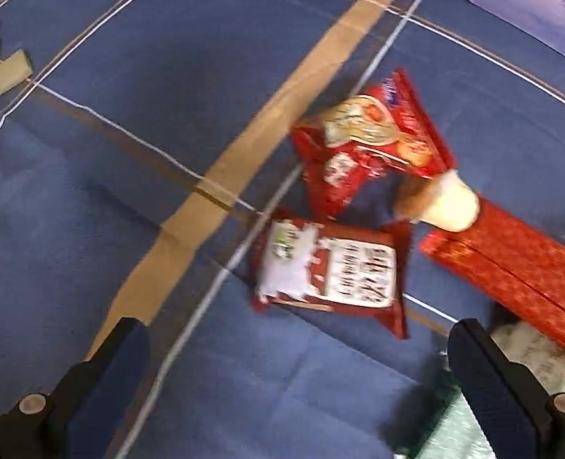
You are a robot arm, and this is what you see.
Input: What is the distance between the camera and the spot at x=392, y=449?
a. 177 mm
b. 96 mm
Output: a
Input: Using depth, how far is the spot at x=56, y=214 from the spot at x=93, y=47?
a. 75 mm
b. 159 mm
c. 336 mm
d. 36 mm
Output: b
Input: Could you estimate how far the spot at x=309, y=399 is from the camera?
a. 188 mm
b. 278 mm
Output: a
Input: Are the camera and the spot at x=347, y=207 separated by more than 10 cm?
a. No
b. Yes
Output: b
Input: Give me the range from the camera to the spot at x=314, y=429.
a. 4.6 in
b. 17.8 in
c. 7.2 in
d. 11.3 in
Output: c
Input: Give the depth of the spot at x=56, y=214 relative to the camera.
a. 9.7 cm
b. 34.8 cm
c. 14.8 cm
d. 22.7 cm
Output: d
